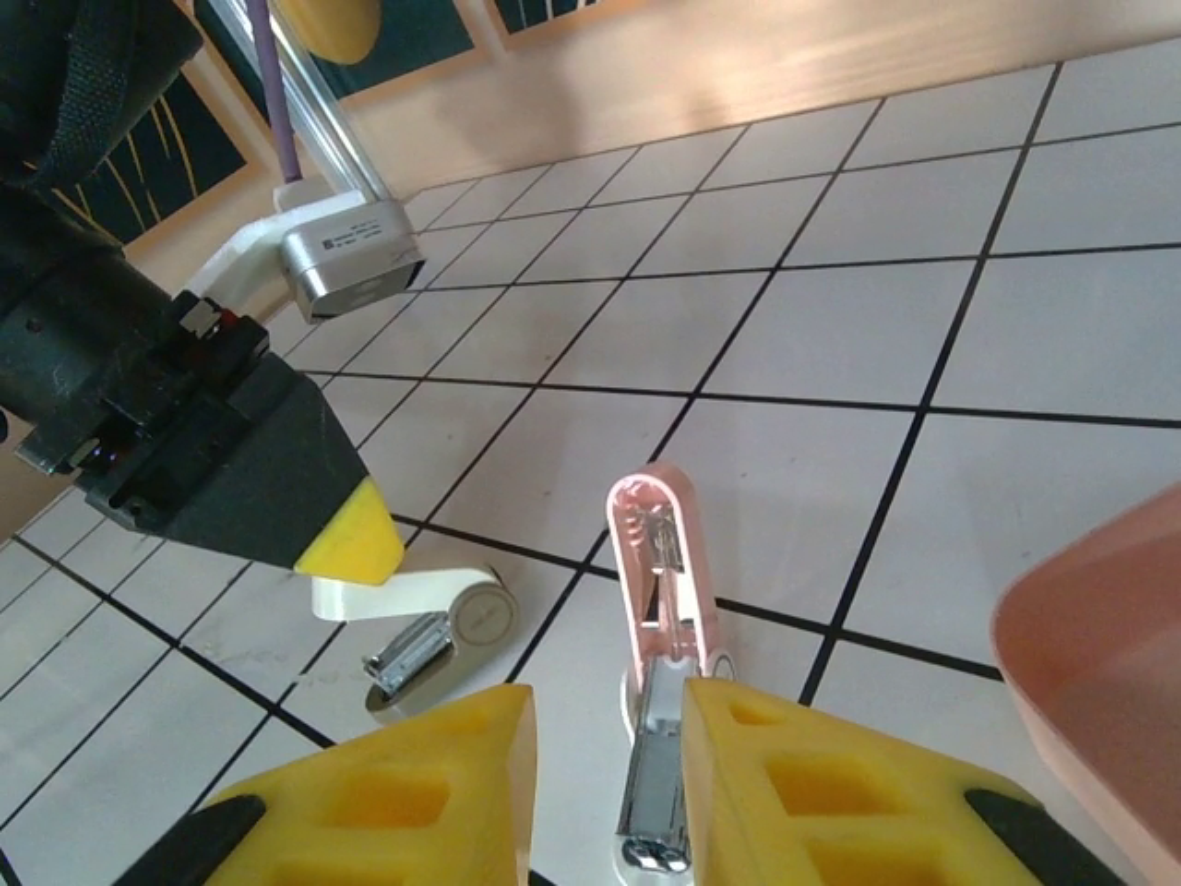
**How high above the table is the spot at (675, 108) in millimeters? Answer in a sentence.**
Measured up from the table, the spot at (675, 108) is at 22mm.

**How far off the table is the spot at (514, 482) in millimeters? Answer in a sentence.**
Relative to the table, the height of the spot at (514, 482) is 0mm.

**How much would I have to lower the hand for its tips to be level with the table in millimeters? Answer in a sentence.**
The tool tip's height over the table is 119mm.

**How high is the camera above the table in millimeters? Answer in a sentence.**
The lens's height over the table is 199mm.

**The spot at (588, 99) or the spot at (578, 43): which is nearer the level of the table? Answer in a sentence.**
Of the spot at (588, 99) and the spot at (578, 43), the spot at (588, 99) is lower.

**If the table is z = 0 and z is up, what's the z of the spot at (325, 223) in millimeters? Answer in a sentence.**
The spot at (325, 223) is 146mm above the table.

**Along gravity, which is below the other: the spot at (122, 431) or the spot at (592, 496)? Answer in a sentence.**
The one that's lower is the spot at (592, 496).

